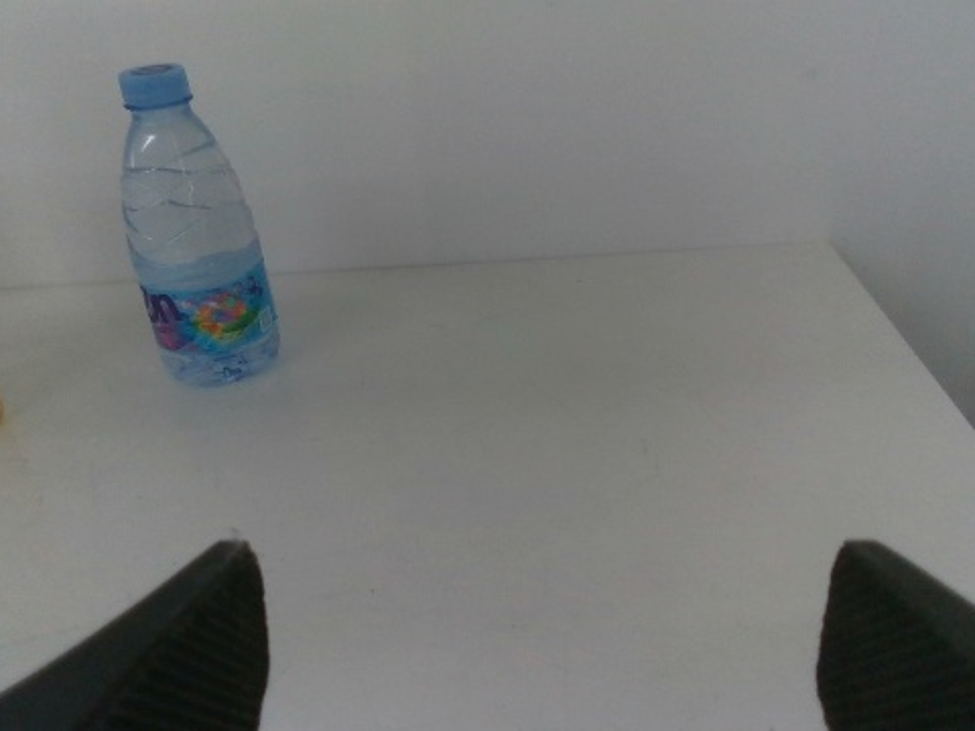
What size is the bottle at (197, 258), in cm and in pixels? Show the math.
Actual size ≈ 16.8 cm
Edges: (142, 68), (232, 380)
Apparent size = √((232 − 142)² + (380 − 68)²) = 325 px
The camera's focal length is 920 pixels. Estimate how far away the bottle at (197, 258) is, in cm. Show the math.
Distance from the camera = focal length × actual size ÷ apparent size = 920 × 16.8 ÷ 325 = 47.6 cm
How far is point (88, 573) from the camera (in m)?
0.39
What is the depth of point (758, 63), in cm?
58.3
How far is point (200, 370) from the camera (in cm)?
51.0
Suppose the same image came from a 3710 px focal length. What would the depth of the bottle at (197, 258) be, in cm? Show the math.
Distance from the camera = focal length × actual size ÷ apparent size = 3710 × 16.8 ÷ 325 = 191.8 cm
